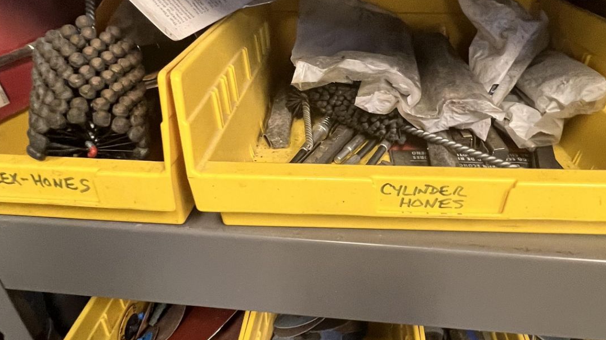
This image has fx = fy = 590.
Determine the physical width of the plastic bag near (354,49). Use cm. 8.8 centimetres
